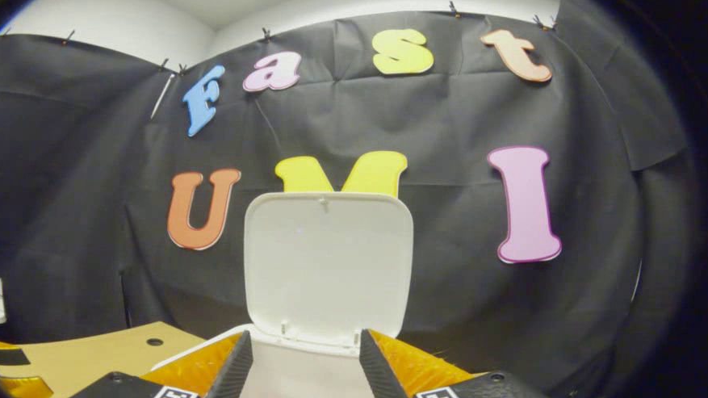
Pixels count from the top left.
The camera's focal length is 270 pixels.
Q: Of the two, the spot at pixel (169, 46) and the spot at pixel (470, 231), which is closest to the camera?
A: The spot at pixel (470, 231).
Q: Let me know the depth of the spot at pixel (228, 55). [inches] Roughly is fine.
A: About 35 in.
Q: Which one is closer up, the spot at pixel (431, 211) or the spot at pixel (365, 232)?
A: The spot at pixel (365, 232).
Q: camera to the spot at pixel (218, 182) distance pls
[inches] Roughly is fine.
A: About 28 in.
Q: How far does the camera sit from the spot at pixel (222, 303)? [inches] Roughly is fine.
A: About 24 in.
